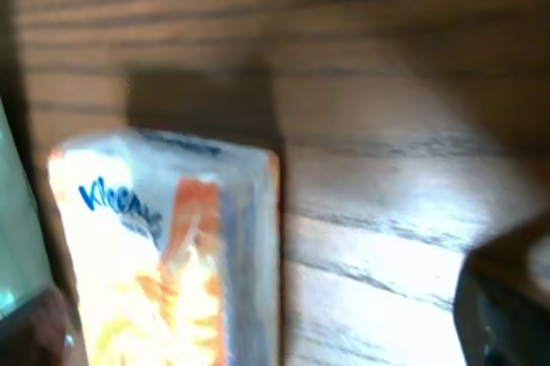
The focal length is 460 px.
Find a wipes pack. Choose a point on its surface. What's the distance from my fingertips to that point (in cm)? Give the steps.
Where the fingertips would meet: pixel (247, 316), depth ~ 9.5 cm
Wipes pack: pixel (166, 195), depth ~ 9.5 cm
Ahead = object depth - fingertip depth = 9.5 - 9.5 = 0.0 cm
Right of the fingertips ~ -1.7 cm
Down from the fingertips ~ -2.5 cm
Distance = sqrt(ahead**2 + right**2 + down**2) = sqrt(0.0**2 + (-1.7)**2 + (-2.5)**2) = 3.0 cm
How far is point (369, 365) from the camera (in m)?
0.12
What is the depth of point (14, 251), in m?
0.16
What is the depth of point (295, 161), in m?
0.11
